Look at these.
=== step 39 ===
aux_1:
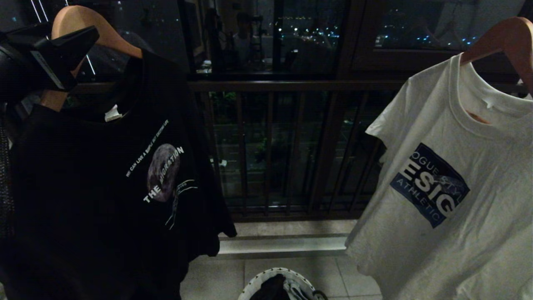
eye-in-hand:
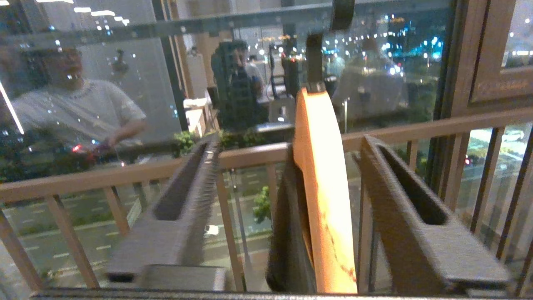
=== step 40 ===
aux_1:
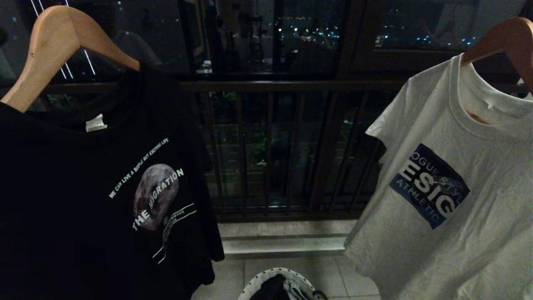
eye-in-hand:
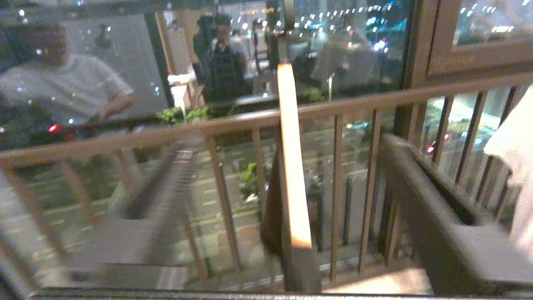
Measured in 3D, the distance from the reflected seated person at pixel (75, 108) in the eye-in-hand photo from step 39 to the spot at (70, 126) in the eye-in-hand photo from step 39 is 4.5 centimeters.
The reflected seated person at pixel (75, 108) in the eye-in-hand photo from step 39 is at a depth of 61.2 centimeters.
